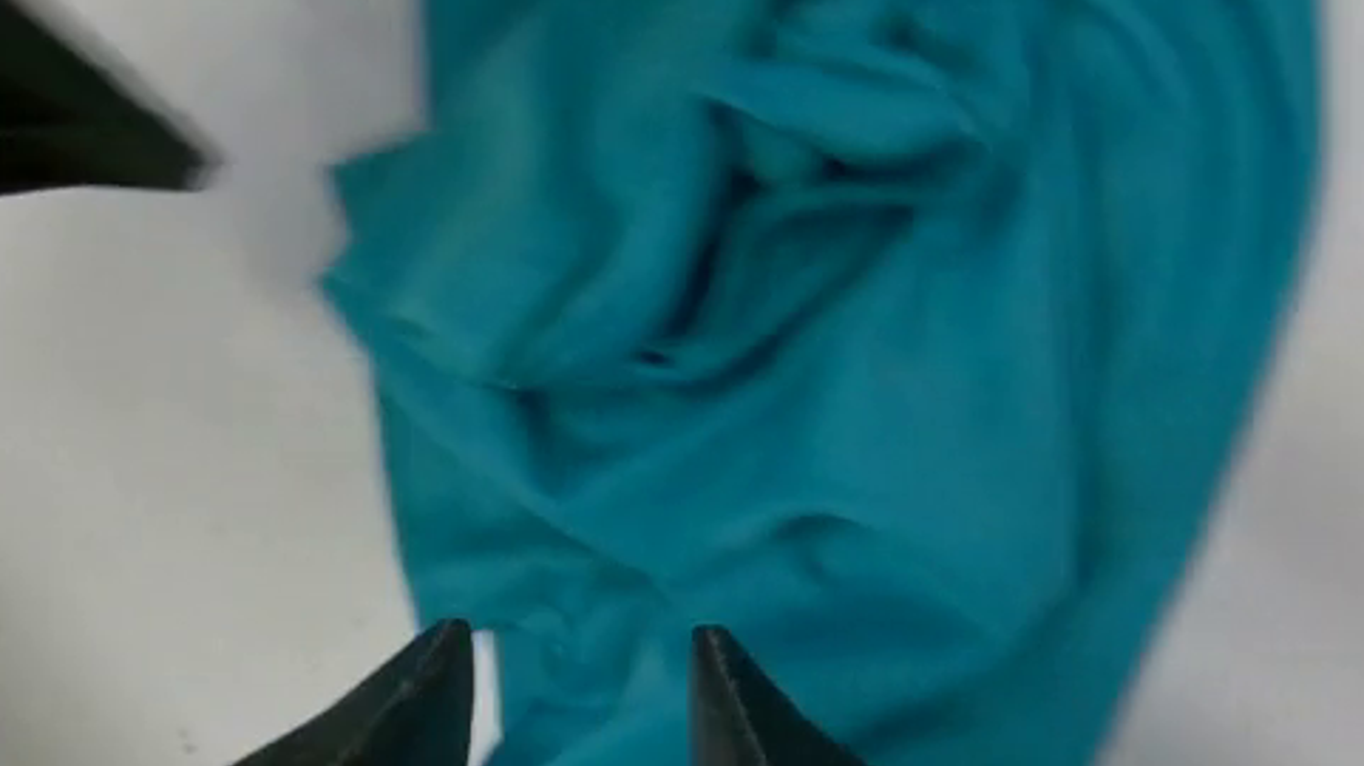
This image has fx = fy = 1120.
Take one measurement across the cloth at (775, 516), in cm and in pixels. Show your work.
Physical size ≈ 21.5 cm
Endpoints: (398, 516), (1203, 516)
Apparent size = 1203 - 398 = 805 px
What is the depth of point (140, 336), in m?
0.37
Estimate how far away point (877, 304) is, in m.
0.25
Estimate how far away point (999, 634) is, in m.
0.24
